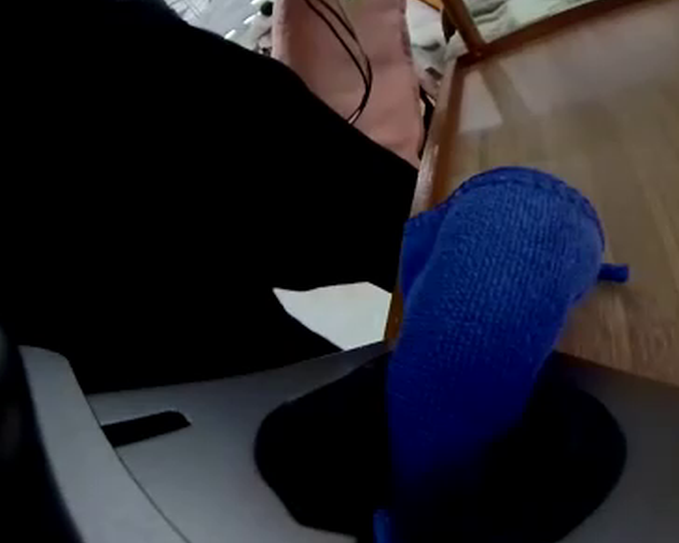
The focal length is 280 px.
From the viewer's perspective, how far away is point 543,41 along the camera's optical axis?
13.9 cm

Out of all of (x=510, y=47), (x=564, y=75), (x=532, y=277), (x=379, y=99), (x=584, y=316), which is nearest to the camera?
(x=532, y=277)

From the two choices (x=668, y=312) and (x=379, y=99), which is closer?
(x=668, y=312)

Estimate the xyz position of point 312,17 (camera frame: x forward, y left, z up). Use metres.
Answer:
(0.360, 0.078, 0.397)

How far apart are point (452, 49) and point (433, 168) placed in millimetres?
716

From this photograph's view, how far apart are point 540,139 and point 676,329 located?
0.122 metres

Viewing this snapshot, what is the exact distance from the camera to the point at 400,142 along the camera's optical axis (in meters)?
0.635

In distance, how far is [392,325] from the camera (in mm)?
143

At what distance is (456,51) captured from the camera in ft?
1.838

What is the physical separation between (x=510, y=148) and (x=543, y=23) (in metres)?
0.148

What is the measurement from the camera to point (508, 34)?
0.159 meters

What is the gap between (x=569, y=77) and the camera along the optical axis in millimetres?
112

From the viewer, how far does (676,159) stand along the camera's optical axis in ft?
0.186

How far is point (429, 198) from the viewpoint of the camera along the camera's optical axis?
0.151 meters

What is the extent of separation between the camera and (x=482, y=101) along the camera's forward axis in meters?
0.167

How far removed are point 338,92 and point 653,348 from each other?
0.603 meters

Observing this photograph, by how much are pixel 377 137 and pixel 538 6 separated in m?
0.499

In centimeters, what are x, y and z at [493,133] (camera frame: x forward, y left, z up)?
(14.8, -9.6, 8.8)

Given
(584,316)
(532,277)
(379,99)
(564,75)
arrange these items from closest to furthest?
(532,277) → (584,316) → (564,75) → (379,99)

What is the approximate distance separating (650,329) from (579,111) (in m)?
0.128

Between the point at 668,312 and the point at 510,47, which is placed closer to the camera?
the point at 668,312

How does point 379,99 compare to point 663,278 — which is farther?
point 379,99

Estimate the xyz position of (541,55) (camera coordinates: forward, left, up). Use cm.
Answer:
(13.7, -14.8, 16.7)
